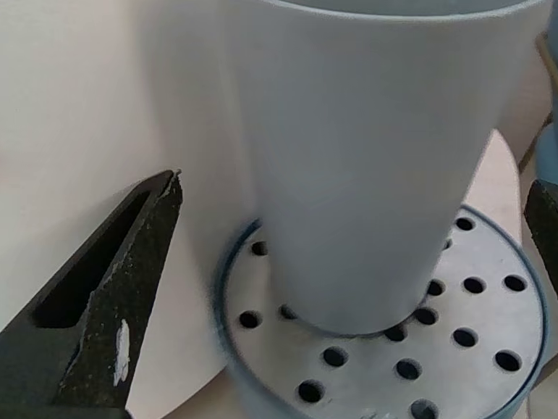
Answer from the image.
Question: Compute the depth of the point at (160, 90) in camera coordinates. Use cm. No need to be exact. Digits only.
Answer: 12

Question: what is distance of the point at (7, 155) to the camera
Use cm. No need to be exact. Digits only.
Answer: 11

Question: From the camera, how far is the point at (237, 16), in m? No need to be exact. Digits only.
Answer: 0.10

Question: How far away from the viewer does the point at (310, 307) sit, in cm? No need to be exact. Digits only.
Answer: 16

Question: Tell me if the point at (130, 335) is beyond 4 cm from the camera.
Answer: yes

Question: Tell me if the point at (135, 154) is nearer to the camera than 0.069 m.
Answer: no

